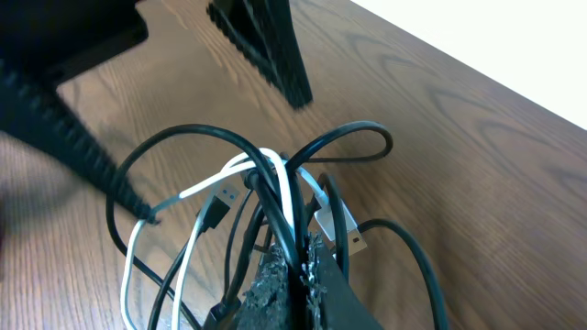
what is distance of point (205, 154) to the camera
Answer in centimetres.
From where the picture was taken, point (205, 154) is about 42.0 centimetres away.

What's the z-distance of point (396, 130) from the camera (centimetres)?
Along the camera's viewing axis, point (396, 130) is 43.1 centimetres out.

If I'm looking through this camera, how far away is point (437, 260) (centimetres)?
Point (437, 260) sits 31.8 centimetres from the camera.

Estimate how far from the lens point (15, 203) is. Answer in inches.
In camera coordinates, point (15, 203) has a depth of 15.2 inches.

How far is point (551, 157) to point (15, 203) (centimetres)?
Taking depth into account, point (551, 157) and point (15, 203) are 70.9 centimetres apart.

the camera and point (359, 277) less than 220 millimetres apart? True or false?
False

